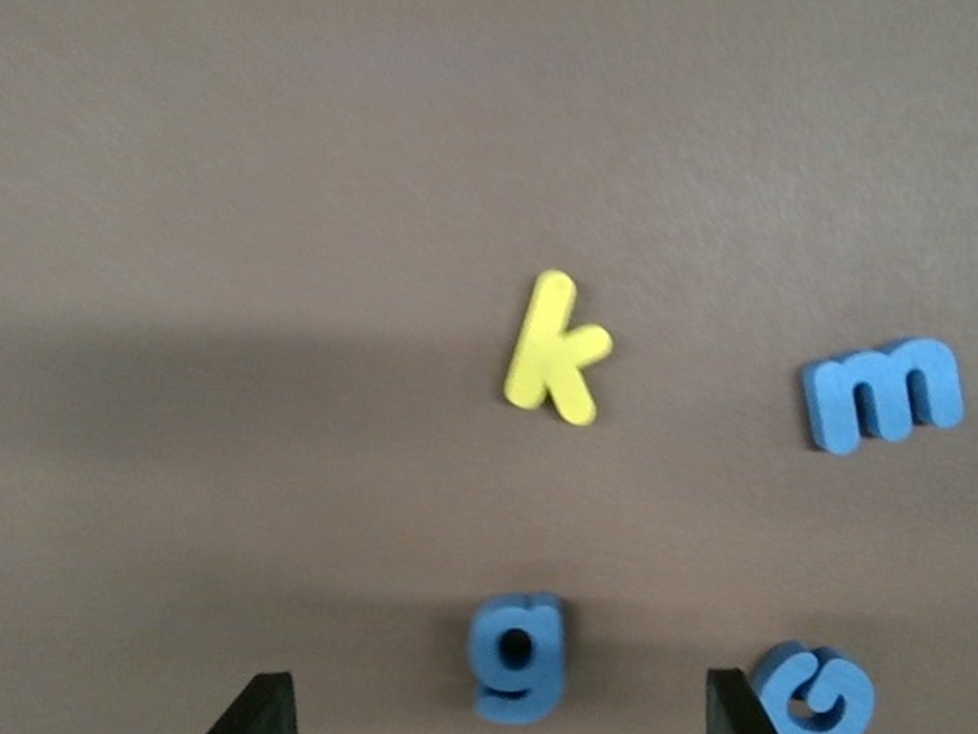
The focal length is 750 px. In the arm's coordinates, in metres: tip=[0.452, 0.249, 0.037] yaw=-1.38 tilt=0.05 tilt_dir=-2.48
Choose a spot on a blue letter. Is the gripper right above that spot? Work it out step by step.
Blue letter: pixel (518, 628)
Spot straight below the gripper: (505, 631)
Error right in the picture ~ 0.003 m
Error up in the picture ~ -0.003 m
Picture right, in the arm's axes = (cos(yaw), sin(yaw)) = (cos(-1.38), sin(-1.38)) = (0.190, -0.982)
Picture up, in the arm's axes = (-sin(yaw), cos(yaw)) = (0.982, 0.190)
Move = error right * picture right + error up * picture up = 0.003 * (0.190, -0.982) + (-0.003) * (0.982, 0.190) = (-0.002, -0.004) m
Goal = tip + move = (0.452, 0.249) + (-0.002, -0.004) = (0.450, 0.245) m
Length of the move = sqrt((-0.002)**2 + (-0.004)**2) = 0.004 m
Lined up (within 0.02 m)? 0.004 < 0.02, so yes
